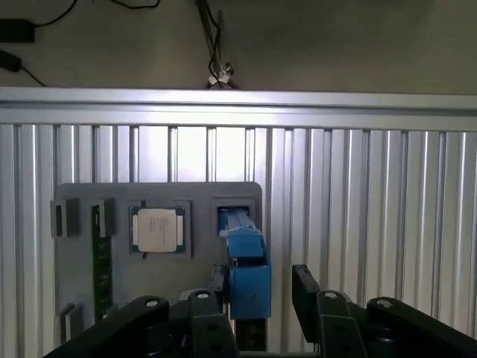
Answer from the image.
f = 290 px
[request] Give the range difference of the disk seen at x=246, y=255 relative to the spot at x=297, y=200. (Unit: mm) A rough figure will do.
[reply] -162 mm
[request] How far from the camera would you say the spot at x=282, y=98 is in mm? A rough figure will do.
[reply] 296 mm
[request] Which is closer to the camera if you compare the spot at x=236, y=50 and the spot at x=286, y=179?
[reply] the spot at x=286, y=179
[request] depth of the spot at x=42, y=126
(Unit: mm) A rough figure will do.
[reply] 294 mm
